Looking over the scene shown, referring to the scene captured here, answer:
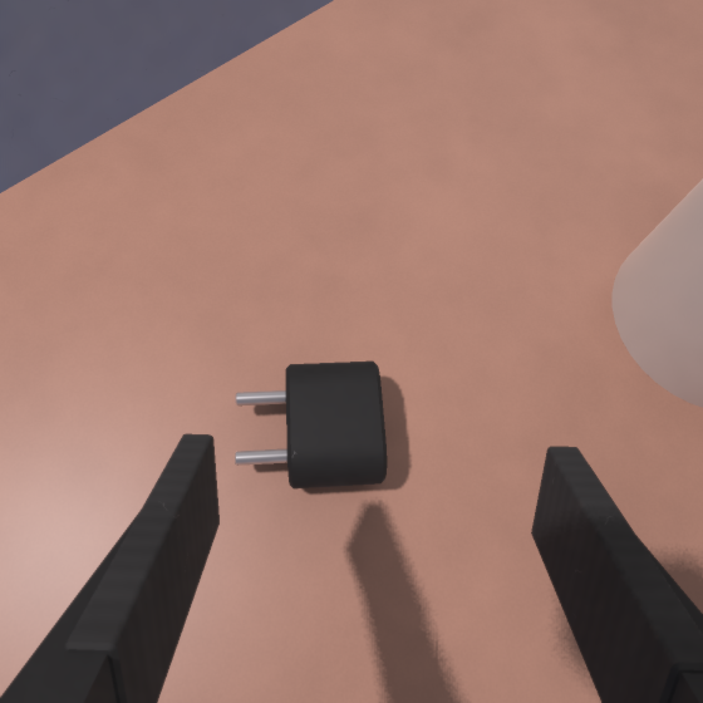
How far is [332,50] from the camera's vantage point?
0.837ft

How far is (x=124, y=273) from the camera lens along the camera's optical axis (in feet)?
0.678

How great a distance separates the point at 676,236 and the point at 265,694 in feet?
0.607

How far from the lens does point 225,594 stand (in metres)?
0.168

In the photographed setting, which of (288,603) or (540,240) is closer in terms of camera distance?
(288,603)

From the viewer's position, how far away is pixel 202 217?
0.217 metres

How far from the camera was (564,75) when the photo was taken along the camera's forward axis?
0.257 meters

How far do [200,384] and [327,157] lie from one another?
109mm

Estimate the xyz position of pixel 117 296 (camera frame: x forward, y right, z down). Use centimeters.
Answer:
(20.3, -8.5, -2.0)

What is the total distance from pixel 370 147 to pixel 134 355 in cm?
12.8

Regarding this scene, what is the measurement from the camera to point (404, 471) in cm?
18.5

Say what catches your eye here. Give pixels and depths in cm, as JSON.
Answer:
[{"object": "charger", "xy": [327, 424], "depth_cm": 16.5}]

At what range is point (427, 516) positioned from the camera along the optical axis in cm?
18.0

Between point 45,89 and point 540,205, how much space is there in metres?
0.492

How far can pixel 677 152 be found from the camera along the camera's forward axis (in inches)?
9.58

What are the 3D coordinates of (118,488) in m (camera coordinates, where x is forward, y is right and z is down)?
(0.178, -0.074, 0.044)

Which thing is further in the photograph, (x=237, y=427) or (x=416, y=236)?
(x=416, y=236)

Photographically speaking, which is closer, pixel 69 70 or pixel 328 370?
pixel 328 370
